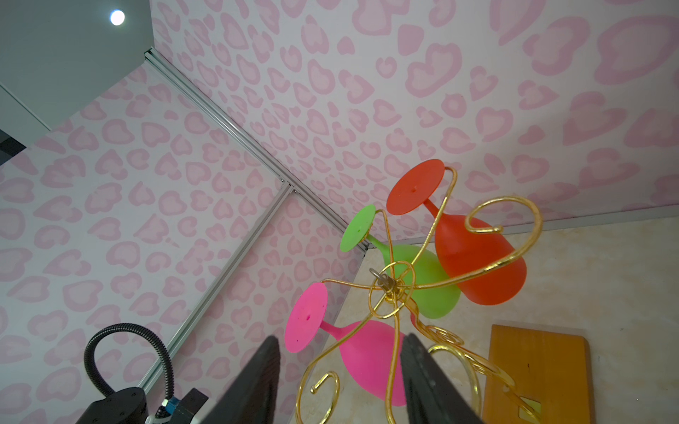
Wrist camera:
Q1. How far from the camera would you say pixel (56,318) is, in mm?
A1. 561 mm.

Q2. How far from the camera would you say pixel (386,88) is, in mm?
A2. 467 mm.

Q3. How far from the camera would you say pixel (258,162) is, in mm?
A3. 858 mm.

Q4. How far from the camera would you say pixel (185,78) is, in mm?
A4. 752 mm.

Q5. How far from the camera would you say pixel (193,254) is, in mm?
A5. 719 mm.

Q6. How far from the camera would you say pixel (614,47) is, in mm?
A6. 285 mm.

